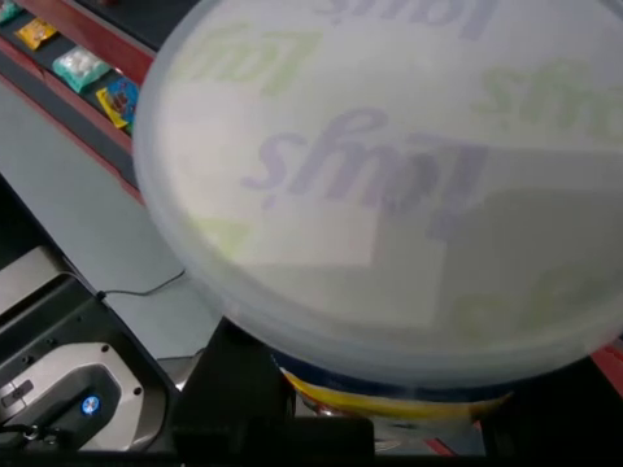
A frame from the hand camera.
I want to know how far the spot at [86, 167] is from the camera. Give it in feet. 5.1
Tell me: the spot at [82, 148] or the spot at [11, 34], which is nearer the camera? spot at [11, 34]
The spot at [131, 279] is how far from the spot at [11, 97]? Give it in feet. 3.4
